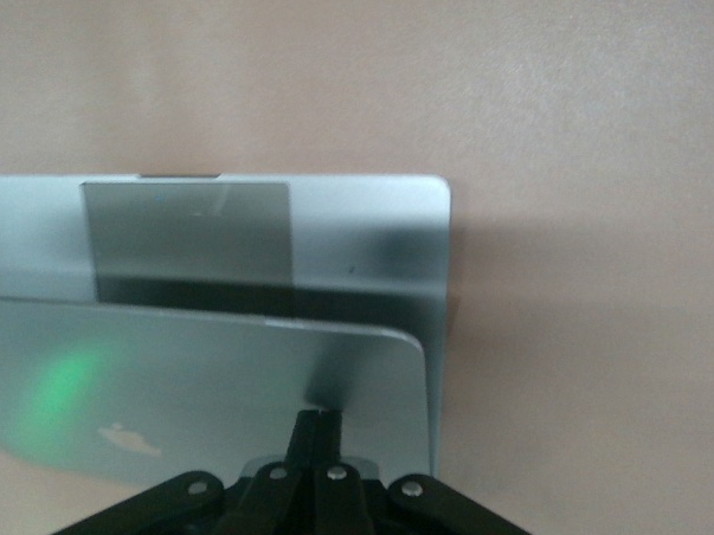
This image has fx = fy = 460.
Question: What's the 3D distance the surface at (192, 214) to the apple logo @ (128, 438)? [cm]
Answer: about 12.3 centimeters

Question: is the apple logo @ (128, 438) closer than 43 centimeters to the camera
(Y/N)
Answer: Y

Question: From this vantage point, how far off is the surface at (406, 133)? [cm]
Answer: about 23.1 centimeters

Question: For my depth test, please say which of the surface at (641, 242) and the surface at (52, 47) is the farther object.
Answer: the surface at (52, 47)

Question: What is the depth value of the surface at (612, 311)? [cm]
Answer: about 22.4 centimeters

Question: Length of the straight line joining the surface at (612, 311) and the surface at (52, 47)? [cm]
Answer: about 34.6 centimeters

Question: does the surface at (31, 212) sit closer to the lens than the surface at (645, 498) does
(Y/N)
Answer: N

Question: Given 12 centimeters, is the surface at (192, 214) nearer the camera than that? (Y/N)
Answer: N

